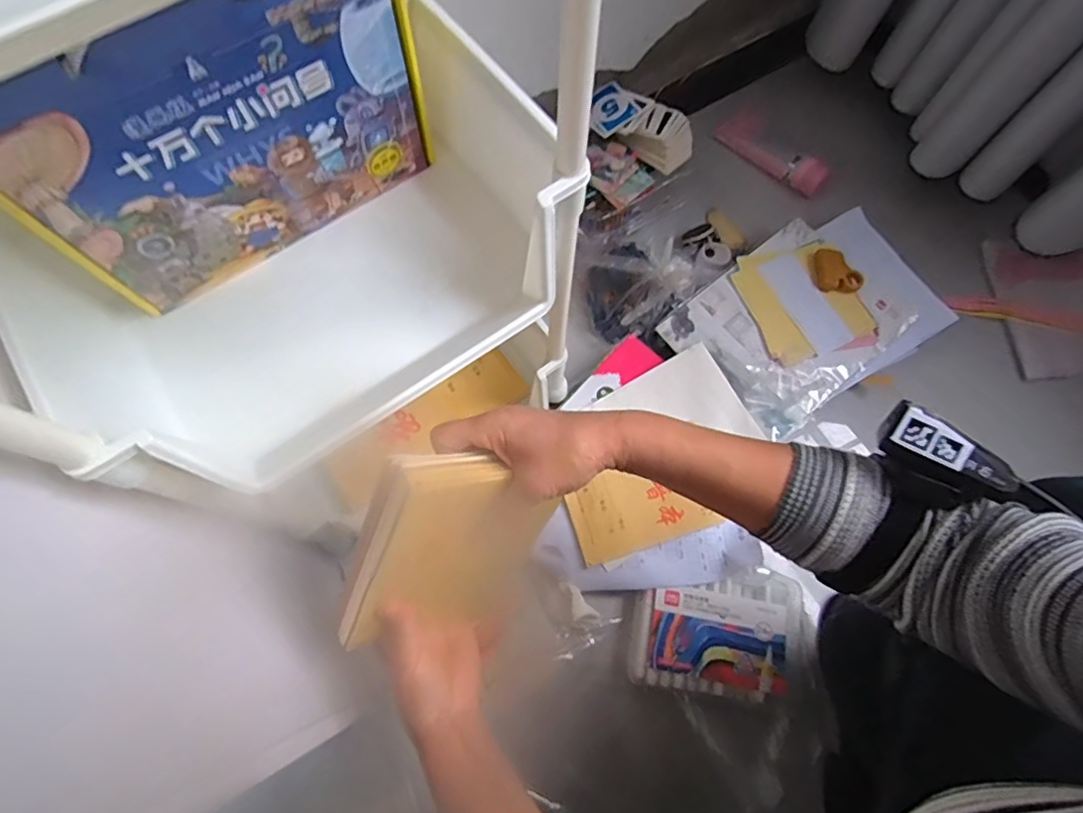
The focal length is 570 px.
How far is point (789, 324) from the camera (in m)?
0.751
